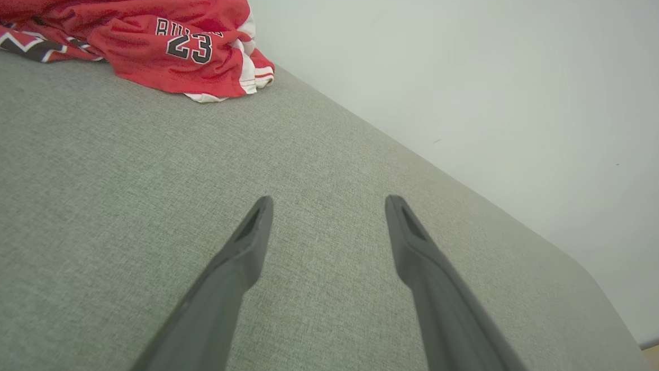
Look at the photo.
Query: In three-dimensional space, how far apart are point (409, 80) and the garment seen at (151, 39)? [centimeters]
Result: 50.0
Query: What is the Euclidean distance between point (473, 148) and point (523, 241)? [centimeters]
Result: 26.1
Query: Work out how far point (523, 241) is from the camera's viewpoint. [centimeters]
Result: 47.3
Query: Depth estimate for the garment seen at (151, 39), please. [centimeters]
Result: 22.7
